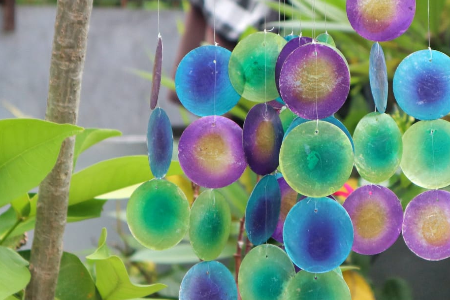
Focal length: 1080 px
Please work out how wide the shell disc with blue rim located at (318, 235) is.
48 mm
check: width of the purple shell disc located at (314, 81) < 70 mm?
yes
